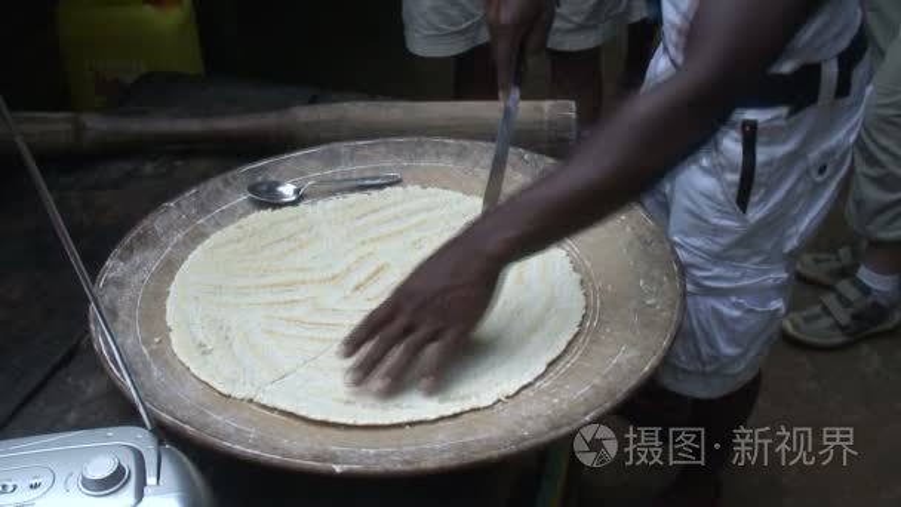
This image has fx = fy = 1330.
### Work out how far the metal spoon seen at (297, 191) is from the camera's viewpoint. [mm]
Somewhere near 1620 mm.

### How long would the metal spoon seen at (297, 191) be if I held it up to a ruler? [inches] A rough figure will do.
It comes to about 7 in.

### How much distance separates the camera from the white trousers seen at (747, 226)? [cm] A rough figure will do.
Depth: 155 cm.

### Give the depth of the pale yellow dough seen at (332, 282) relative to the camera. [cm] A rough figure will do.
Roughly 149 cm from the viewpoint.

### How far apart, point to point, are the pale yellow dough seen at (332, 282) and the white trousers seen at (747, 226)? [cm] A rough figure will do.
About 49 cm, straight-line.

